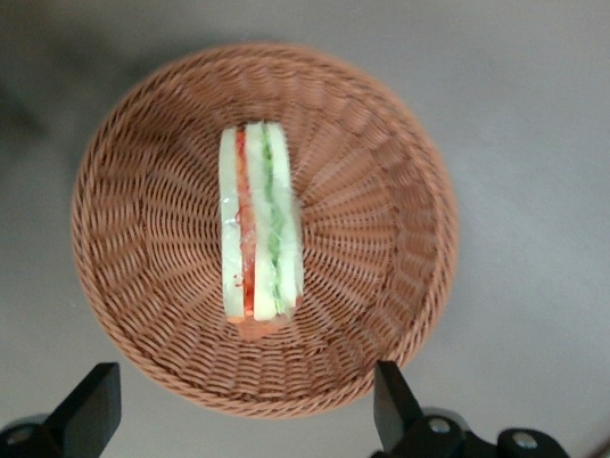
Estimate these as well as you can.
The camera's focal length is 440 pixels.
What's the minimum gripper opening that fits around the round reddish-brown wicker basket?
=> 28.3 centimeters.
